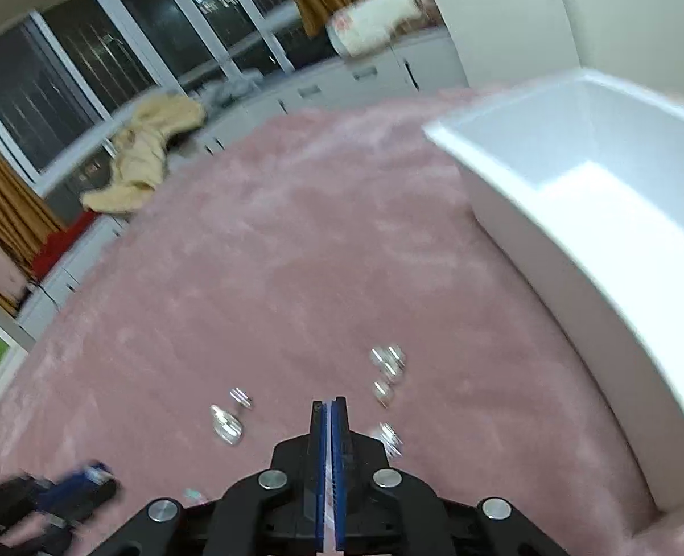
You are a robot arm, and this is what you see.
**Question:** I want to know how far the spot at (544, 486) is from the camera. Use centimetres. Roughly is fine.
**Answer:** 13 cm

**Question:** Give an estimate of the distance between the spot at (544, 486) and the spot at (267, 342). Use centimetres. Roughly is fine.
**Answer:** 25 cm

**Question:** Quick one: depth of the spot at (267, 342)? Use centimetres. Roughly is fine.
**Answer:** 30 cm

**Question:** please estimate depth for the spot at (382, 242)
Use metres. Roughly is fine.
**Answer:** 0.33 m

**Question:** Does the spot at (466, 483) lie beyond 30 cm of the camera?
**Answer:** nope

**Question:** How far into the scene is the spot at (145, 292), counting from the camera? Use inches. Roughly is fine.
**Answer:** 18 in

